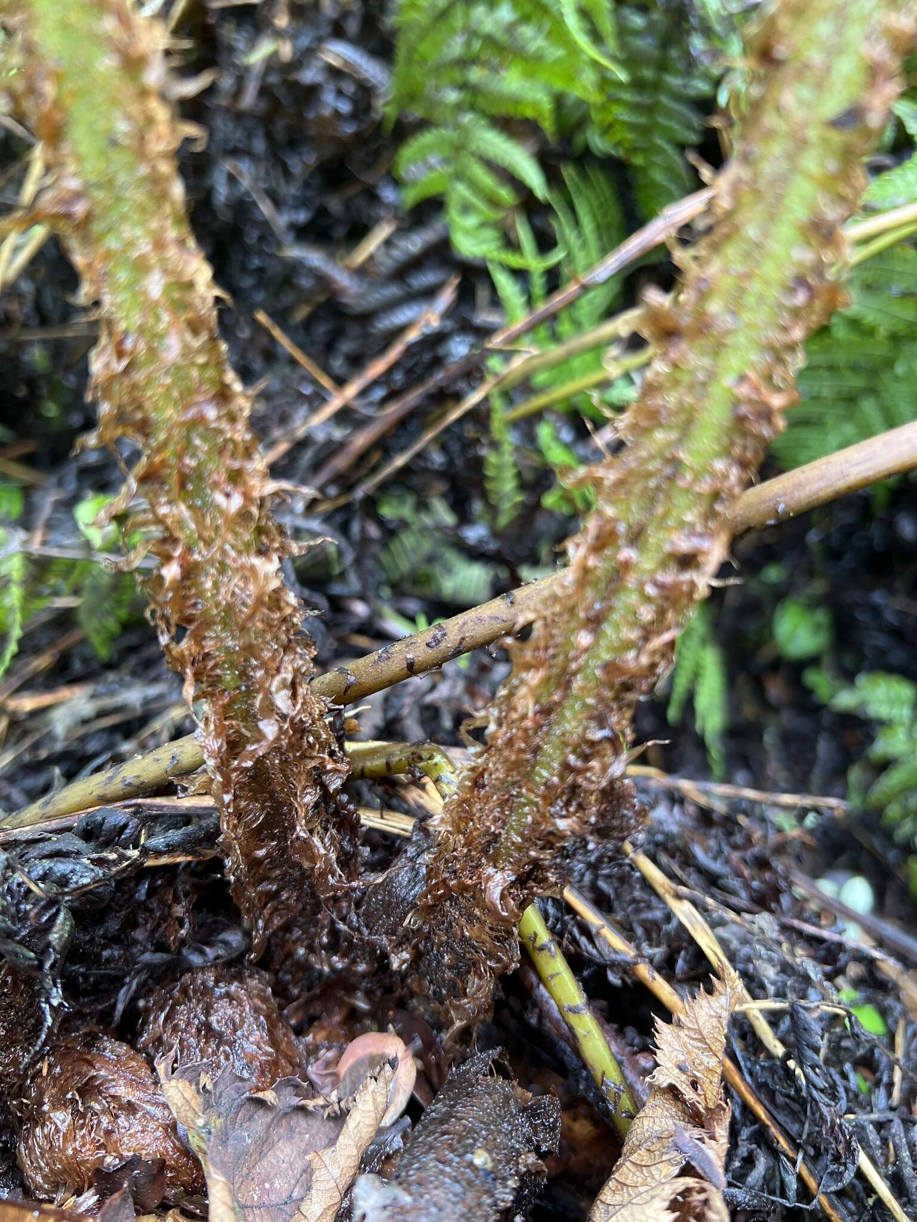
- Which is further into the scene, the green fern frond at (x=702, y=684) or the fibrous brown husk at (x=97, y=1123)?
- The green fern frond, it's more distant.
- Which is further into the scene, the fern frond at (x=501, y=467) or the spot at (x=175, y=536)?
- The fern frond at (x=501, y=467), it's more distant.
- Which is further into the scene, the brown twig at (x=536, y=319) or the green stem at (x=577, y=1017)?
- The brown twig, it's more distant.
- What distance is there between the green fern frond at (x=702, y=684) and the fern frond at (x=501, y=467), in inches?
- 3.7 in
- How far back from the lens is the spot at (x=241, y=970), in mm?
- The spot at (x=241, y=970) sits about 220 mm away.
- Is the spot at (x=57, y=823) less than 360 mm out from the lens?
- Yes.
